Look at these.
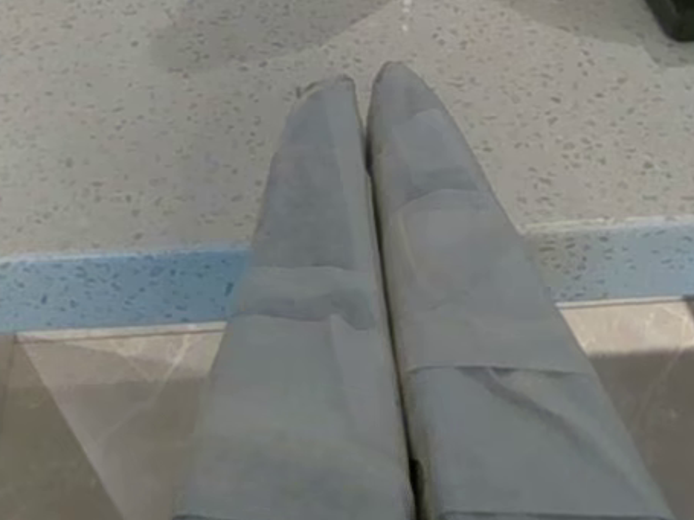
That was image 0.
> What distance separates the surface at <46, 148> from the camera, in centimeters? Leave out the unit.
35.2
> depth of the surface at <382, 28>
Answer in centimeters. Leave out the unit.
40.0
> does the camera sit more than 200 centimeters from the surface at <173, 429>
No
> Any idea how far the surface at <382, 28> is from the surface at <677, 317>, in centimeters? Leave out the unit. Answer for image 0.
111.3
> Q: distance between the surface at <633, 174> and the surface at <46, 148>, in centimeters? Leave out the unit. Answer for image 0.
20.6
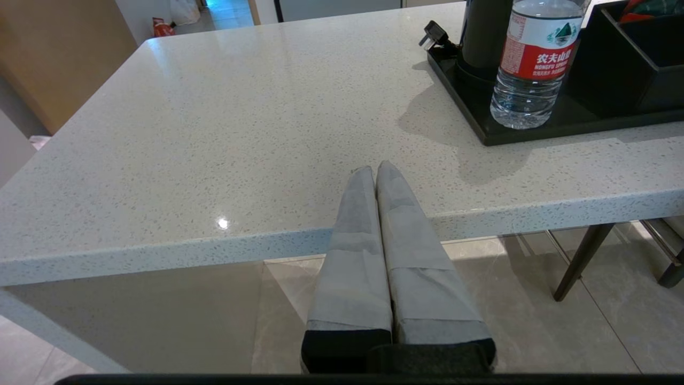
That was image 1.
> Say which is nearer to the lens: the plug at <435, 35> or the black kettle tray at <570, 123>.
black kettle tray
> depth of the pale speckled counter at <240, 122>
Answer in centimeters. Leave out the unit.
47.4
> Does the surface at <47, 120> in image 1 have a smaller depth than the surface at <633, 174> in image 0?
No
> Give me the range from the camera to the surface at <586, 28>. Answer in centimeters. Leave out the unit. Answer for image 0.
40.1
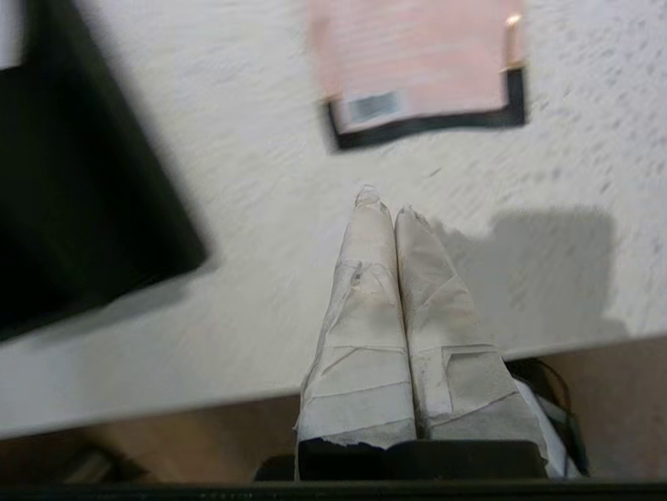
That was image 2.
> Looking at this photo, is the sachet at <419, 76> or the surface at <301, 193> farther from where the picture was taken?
surface at <301, 193>
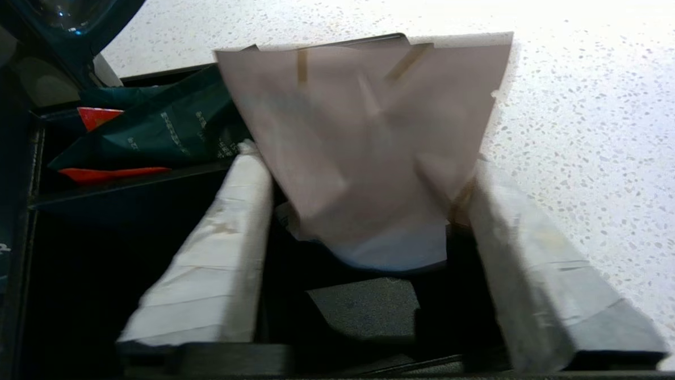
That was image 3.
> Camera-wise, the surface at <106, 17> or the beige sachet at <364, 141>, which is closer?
beige sachet at <364, 141>
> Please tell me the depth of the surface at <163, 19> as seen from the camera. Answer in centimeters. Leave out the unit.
31.5
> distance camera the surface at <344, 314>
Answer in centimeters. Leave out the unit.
17.4
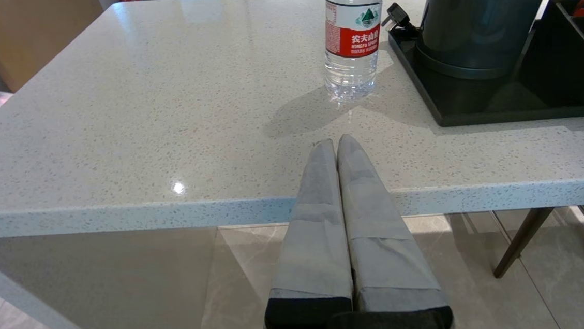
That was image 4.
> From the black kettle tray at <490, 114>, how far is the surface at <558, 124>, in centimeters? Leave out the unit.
8.5
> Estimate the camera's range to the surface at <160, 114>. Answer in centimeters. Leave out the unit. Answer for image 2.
22.3
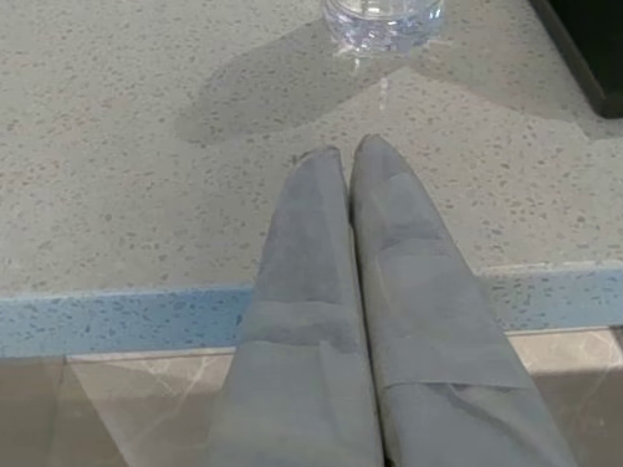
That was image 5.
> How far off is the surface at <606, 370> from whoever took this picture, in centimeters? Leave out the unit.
134.8
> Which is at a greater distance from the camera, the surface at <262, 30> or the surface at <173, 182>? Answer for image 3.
surface at <262, 30>
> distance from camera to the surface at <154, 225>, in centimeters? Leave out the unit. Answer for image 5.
34.7
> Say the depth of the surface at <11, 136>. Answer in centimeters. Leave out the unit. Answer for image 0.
35.5
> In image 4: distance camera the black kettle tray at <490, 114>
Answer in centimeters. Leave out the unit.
37.0
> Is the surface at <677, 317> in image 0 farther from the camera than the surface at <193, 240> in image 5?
Yes
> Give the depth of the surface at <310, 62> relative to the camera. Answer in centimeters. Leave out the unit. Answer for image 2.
18.8
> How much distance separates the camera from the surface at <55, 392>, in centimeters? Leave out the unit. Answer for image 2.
34.6
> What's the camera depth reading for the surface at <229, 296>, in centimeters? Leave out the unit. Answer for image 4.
118.5
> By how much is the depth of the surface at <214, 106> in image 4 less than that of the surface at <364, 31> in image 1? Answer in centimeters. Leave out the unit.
23.3
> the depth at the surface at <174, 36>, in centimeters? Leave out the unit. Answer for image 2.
20.5
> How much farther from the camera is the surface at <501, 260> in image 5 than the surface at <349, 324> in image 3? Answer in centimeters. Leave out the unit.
16.0
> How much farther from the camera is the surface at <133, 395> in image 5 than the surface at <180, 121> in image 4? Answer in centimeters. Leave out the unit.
90.0
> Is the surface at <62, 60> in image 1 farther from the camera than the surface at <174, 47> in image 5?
Yes
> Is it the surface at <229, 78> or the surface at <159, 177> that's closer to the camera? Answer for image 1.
surface at <159, 177>
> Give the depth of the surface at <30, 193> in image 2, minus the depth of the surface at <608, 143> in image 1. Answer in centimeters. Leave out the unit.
-16.5
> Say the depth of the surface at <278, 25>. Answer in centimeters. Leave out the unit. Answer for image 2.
18.7
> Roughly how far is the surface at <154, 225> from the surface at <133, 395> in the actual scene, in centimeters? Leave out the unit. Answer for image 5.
104.1
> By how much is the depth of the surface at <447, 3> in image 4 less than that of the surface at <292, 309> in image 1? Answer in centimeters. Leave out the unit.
82.6
